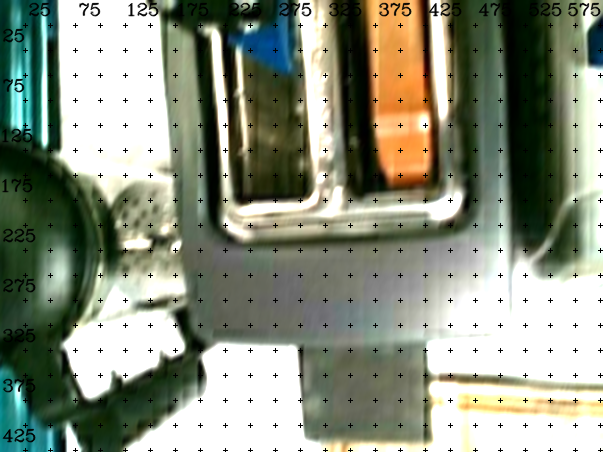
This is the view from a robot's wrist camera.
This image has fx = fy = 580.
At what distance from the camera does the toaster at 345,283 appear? Approximately 22.6 centimetres
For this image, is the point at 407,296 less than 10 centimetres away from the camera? No
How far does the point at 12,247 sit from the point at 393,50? Approximately 17.0 centimetres
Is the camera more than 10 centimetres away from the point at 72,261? Yes
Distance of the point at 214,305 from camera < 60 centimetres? Yes
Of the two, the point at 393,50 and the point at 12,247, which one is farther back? The point at 12,247
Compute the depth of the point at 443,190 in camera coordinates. Approximately 21.7 centimetres
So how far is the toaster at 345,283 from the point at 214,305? Approximately 5.5 centimetres
